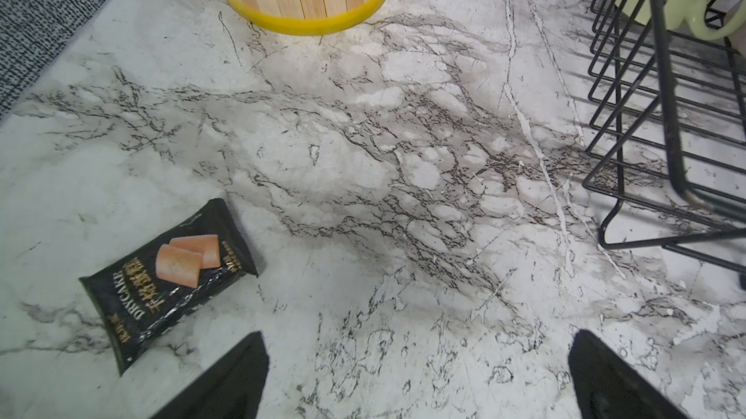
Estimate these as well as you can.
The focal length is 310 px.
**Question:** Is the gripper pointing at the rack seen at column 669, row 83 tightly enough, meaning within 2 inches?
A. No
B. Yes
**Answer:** A

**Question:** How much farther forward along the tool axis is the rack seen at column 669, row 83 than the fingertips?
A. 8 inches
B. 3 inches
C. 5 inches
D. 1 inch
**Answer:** B

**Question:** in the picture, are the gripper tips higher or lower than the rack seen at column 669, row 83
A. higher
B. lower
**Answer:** B

